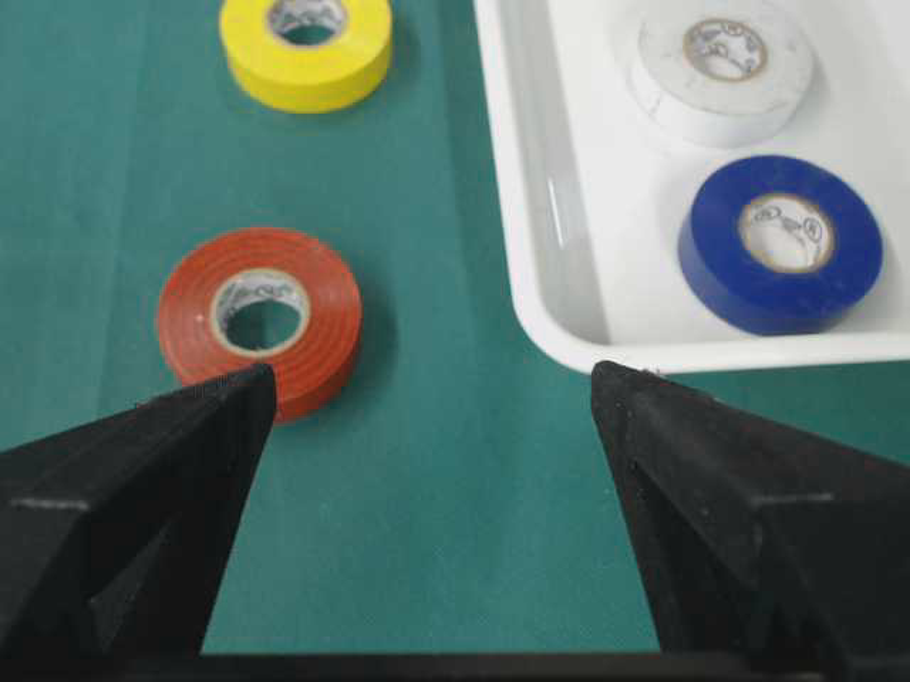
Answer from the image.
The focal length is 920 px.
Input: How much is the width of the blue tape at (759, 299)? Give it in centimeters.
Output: 7.2
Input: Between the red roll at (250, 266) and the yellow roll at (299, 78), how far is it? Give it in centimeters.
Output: 9.4
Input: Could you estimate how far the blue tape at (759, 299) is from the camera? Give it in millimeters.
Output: 340
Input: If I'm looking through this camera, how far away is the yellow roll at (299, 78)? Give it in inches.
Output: 15.0
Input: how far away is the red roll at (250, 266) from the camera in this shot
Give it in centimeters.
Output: 33.8
